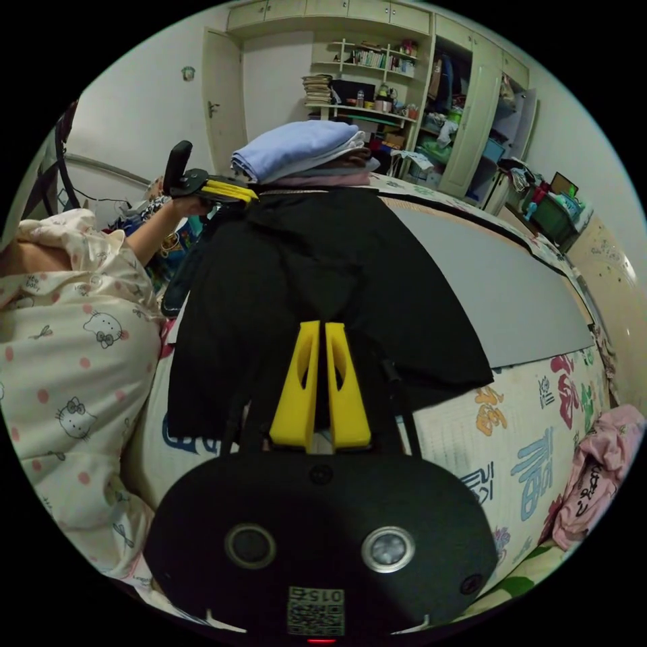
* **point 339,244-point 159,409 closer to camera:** point 159,409
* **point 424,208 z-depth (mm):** 630
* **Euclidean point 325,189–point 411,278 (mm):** 579
